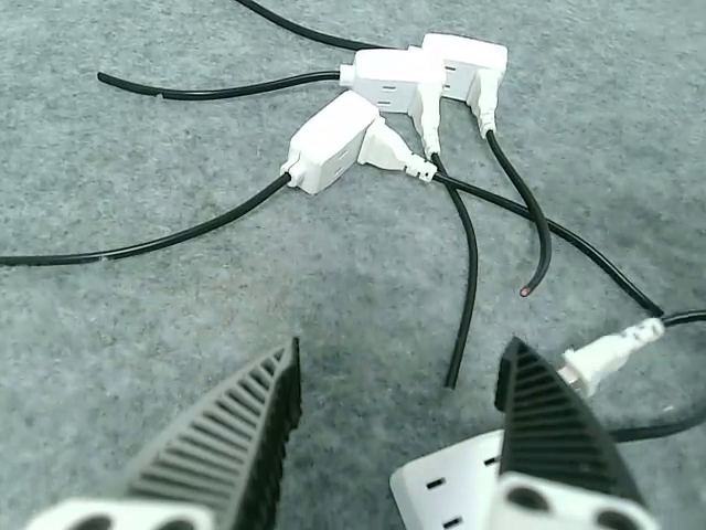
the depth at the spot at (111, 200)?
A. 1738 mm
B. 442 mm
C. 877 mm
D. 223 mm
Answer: D.
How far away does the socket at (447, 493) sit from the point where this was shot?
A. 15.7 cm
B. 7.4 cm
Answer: A.
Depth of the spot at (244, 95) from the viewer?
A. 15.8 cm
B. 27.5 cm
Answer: B.
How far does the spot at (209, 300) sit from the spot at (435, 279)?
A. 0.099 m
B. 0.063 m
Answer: A.
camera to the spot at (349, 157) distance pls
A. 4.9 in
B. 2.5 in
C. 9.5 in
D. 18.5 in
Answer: C.
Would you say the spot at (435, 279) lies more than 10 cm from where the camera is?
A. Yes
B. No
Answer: A.
